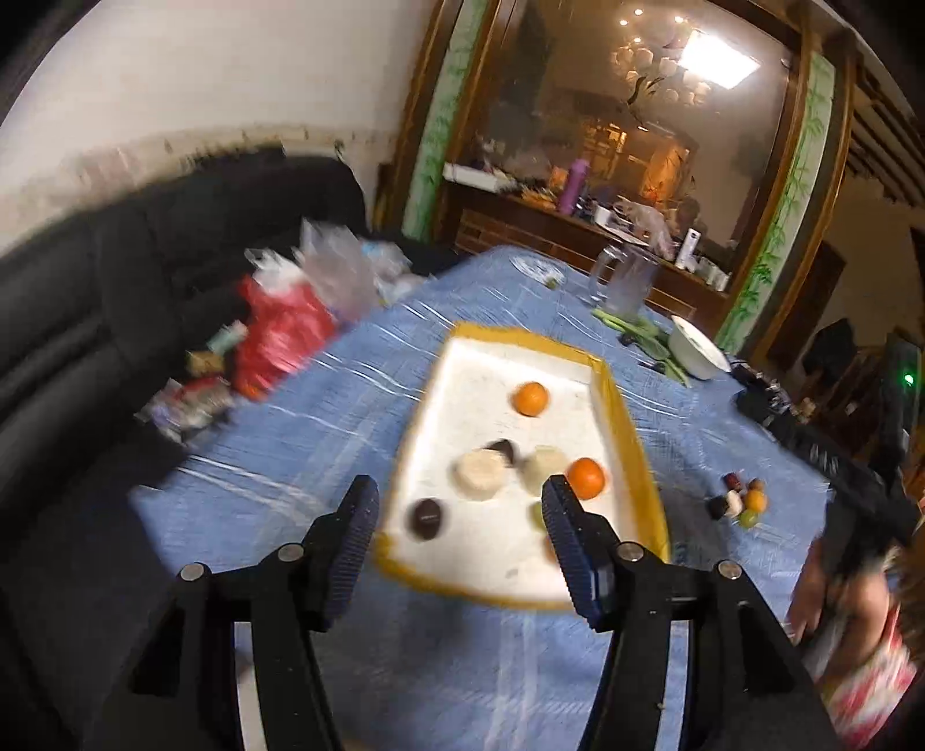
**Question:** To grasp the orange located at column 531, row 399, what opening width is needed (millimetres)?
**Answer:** 36mm or so.

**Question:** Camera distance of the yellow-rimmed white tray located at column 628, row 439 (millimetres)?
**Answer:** Roughly 302mm from the viewpoint.

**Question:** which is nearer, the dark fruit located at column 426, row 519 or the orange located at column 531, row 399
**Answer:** The dark fruit, by the look of it.

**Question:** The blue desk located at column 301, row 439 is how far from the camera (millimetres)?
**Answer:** That's 237mm.

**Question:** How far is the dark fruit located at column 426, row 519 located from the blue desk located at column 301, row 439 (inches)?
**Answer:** approx 4.2in

